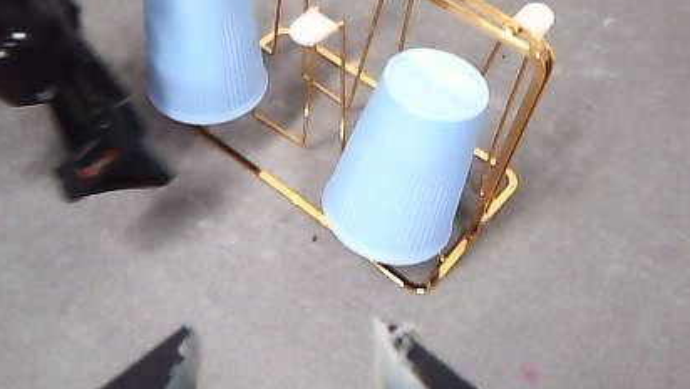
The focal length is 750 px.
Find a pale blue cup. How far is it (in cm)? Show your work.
Position in the image: (208, 76)
Edges: (144, 23), (253, 18)
Apparent size = √((253 − 144)² + (23 − 18)²) = 109 px
Actual size ≈ 6.5 cm
Depth = focal length × actual size / apparent size = 750 × 6.5 / 109 = 44.7 cm
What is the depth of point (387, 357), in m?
0.12
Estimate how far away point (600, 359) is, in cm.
46.7
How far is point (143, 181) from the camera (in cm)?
44.1
